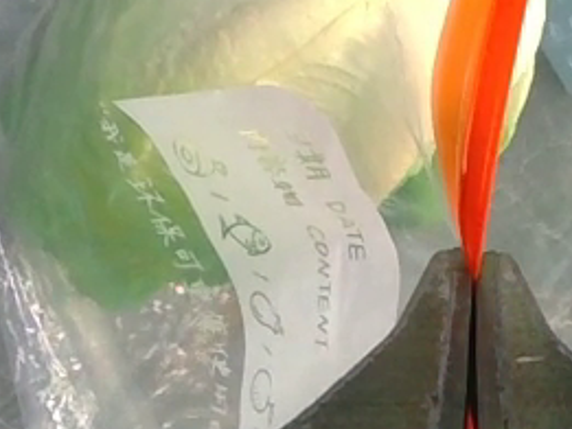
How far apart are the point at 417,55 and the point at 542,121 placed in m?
0.209

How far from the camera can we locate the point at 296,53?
0.613 feet

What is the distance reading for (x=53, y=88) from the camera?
1.003ft

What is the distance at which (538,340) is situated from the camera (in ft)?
0.343

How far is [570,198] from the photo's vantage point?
0.381 m

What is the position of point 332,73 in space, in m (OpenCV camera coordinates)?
(0.009, -0.028, 0.186)

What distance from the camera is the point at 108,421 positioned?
32.7 centimetres

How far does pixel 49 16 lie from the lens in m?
0.325

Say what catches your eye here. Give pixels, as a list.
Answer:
- white label (277, 219)

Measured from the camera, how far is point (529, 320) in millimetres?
112

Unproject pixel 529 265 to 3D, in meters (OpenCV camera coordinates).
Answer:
(0.098, 0.021, 0.375)

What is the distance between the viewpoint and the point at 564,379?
92 mm

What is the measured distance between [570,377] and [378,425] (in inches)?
0.89
